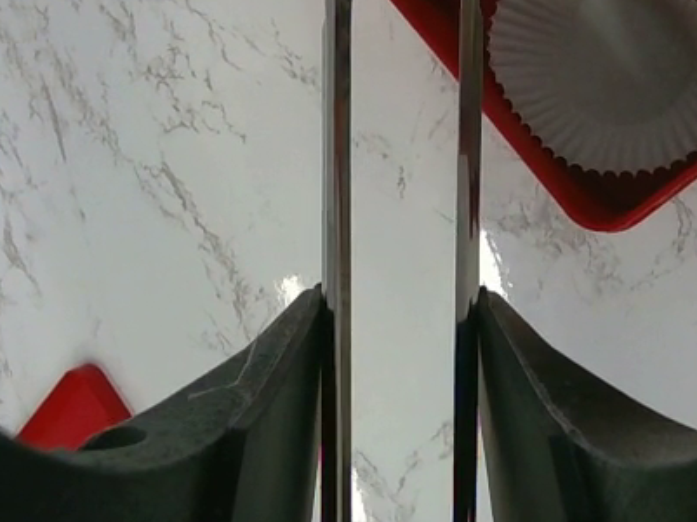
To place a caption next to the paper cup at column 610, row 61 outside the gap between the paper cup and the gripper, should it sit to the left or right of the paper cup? right
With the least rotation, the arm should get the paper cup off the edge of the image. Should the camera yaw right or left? left
